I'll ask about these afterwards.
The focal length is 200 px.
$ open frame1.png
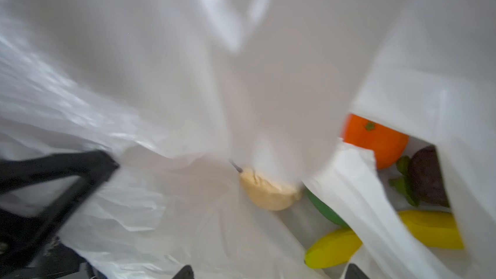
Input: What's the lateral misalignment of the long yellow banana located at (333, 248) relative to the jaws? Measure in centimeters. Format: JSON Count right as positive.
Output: {"right_cm": 7}
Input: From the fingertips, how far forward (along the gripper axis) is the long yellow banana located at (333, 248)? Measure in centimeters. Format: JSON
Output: {"answer_cm": 8}
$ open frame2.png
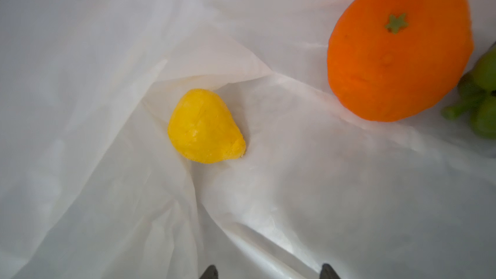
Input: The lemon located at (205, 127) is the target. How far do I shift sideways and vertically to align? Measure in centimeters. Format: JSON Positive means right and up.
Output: {"right_cm": -4, "up_cm": 5}
